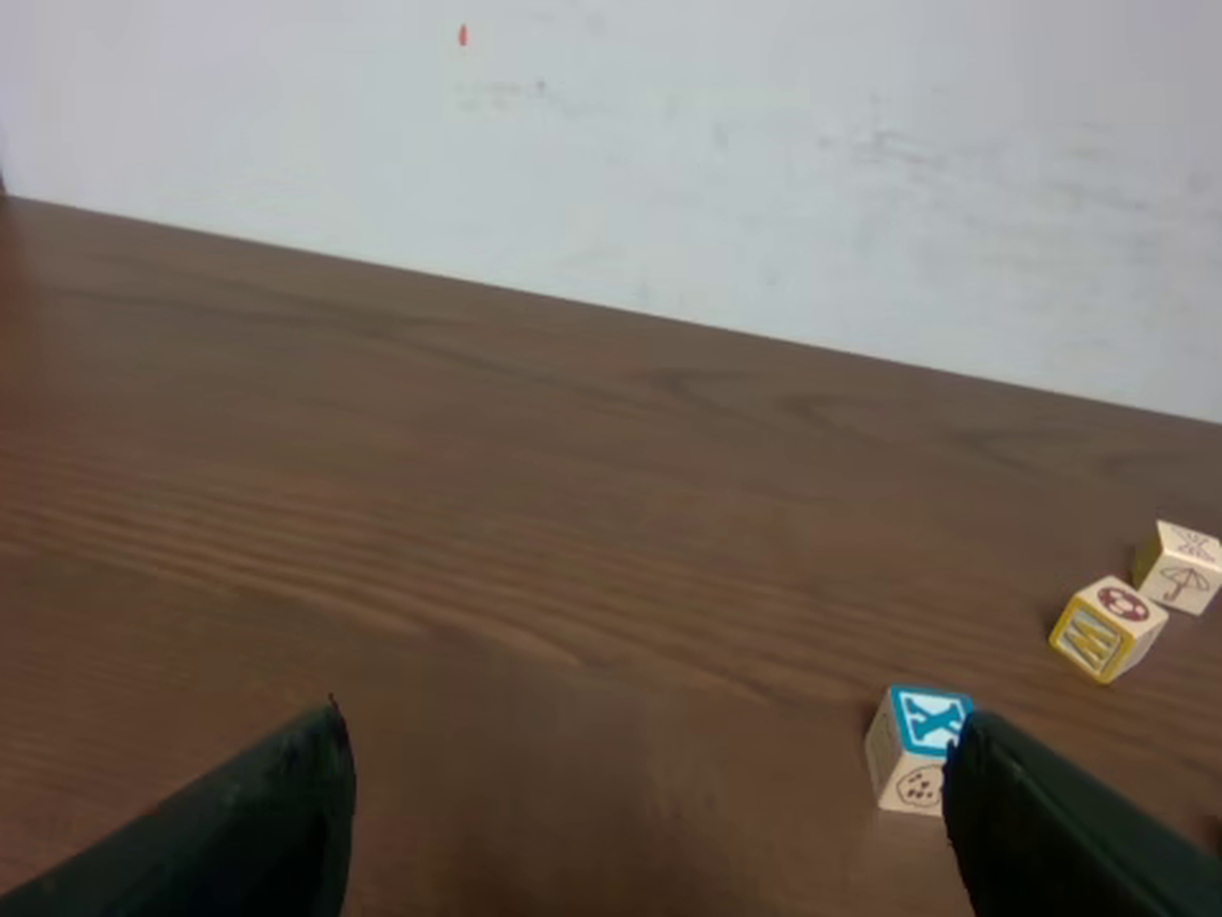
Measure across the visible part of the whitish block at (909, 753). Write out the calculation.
Actual size ≈ 4.2 cm
Edge pixels: (893, 808), (929, 689)
Size in pixels = √((929 - 893)² + (808 - 689)²) = 124 px
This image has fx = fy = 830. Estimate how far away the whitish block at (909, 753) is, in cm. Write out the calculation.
Distance from the camera = focal length × actual size / size in pixels = 830 × 4.2 / 124 = 28.1 cm
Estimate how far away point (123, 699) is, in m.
0.278
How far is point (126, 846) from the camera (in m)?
0.062
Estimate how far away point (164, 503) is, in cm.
36.4
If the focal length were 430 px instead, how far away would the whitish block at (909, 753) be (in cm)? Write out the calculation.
Distance from the camera = focal length × actual size / size in pixels = 430 × 4.2 / 124 = 14.6 cm
